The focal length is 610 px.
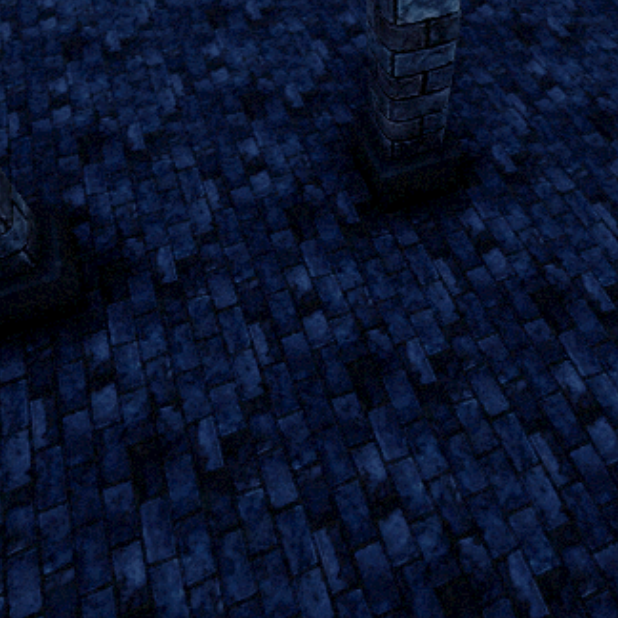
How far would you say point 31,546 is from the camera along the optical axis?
13.5 feet

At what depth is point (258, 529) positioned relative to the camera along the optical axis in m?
3.98

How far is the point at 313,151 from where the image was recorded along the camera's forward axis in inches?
214

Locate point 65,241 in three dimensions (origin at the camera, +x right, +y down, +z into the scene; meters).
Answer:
(-1.75, -0.54, 4.79)

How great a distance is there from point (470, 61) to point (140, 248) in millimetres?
3676

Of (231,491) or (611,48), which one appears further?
(611,48)

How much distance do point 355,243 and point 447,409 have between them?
1.52 m

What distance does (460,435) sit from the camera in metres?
4.08

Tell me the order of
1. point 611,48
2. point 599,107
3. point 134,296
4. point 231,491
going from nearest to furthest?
point 231,491
point 134,296
point 599,107
point 611,48

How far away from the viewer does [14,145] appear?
5.79 meters

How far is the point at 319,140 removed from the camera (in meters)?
5.49

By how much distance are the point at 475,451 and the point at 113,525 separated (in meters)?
2.27

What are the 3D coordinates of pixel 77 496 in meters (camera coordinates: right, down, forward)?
(-1.38, 1.12, 4.21)

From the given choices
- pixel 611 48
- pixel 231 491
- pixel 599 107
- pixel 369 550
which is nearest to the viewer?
pixel 369 550

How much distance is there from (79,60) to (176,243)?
2679 millimetres

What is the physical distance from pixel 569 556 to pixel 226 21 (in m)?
5.91

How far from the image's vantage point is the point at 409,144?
4485 millimetres

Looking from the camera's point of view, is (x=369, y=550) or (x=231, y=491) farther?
(x=231, y=491)

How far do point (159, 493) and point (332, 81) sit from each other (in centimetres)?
396

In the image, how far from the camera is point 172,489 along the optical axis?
416 cm

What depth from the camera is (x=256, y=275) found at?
485 centimetres

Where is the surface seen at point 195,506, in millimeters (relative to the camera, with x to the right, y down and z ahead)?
(-654, 1176, 4090)
